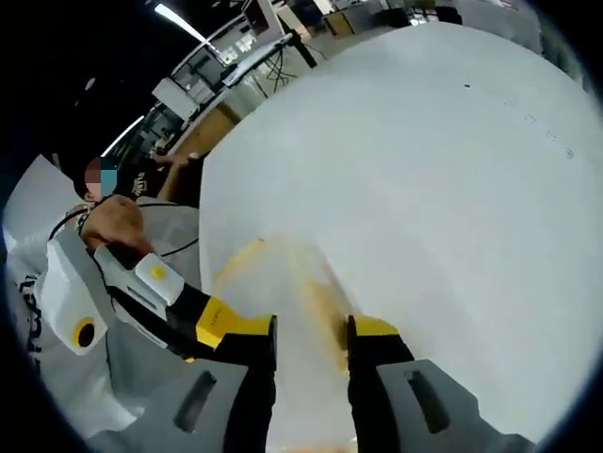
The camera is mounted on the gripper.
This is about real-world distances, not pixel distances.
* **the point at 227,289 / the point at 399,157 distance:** 29.4 centimeters
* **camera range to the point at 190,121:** 153.9 centimeters
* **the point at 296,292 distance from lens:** 21.0 centimeters
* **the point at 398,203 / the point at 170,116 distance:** 530.6 centimeters
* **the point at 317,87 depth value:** 41.3 centimeters
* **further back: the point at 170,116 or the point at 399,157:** The point at 170,116
